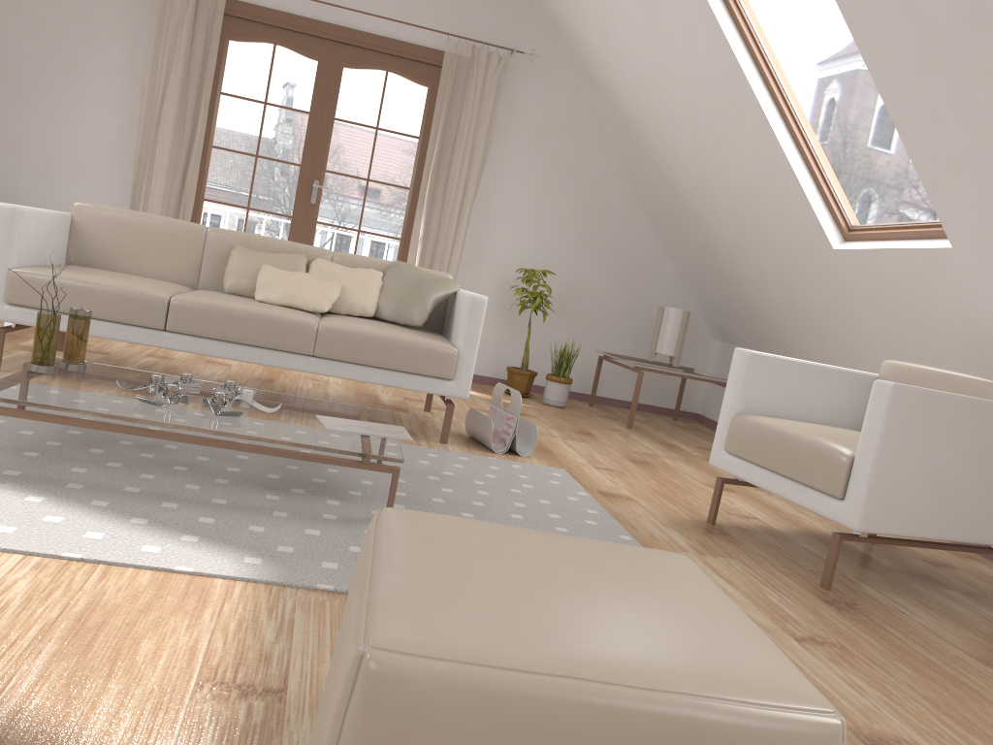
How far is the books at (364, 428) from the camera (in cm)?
260.0
